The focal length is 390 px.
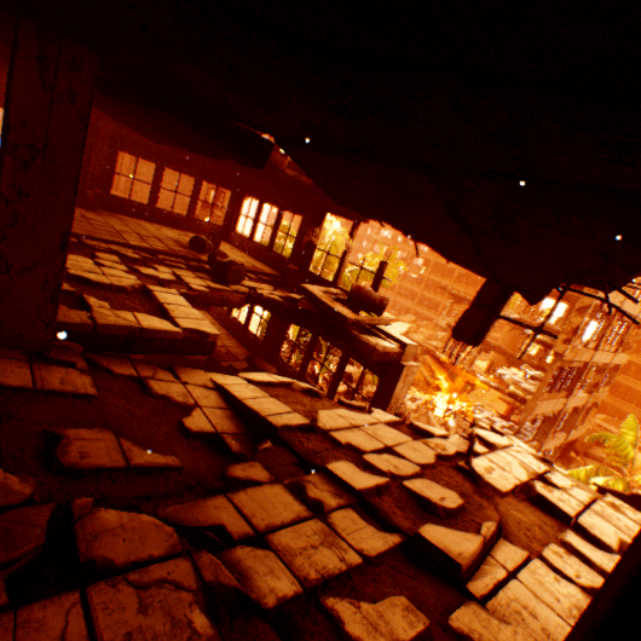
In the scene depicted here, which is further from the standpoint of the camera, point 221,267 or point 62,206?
point 221,267

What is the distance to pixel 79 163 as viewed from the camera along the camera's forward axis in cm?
376

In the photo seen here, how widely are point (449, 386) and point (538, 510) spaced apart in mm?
34049

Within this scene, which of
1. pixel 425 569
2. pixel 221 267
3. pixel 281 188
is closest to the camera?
pixel 425 569

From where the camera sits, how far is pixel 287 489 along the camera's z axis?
11.1 ft

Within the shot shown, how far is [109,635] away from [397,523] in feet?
7.33

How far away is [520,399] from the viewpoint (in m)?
18.8

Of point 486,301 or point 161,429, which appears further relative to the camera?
point 486,301

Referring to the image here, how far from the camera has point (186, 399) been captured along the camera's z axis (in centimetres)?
472

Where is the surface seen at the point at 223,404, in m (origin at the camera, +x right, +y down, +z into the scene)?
(-1.28, 1.11, 5.07)

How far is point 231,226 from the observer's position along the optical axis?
51.2ft

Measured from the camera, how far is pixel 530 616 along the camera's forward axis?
8.63 feet

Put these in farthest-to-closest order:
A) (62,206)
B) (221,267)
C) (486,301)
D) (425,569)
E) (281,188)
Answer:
(281,188) > (221,267) > (486,301) > (62,206) > (425,569)

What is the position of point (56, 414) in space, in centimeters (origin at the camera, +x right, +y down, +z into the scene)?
(-235, 83, 342)

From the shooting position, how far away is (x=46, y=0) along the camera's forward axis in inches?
108

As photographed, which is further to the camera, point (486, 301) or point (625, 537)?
point (486, 301)

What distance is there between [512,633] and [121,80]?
605cm

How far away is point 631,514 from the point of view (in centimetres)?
471

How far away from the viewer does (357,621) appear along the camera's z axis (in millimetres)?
2171

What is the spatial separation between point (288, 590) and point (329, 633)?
1.05 feet

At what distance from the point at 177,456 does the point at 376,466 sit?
2021 mm

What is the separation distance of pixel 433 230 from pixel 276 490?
3370 mm

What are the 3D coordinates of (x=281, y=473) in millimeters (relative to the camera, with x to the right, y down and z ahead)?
(-384, 1495, 3732)
